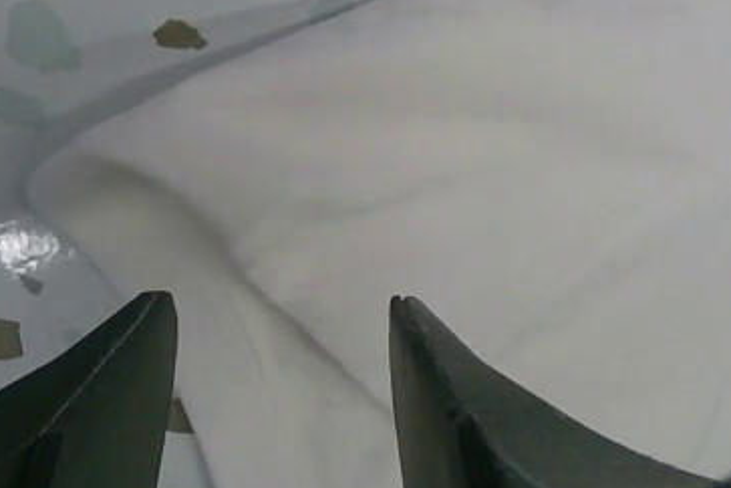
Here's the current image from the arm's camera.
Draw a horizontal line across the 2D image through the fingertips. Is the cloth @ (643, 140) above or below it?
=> above
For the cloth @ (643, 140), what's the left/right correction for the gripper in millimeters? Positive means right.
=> 113
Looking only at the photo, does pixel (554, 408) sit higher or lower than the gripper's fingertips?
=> lower
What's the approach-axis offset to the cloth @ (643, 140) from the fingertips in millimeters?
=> 97
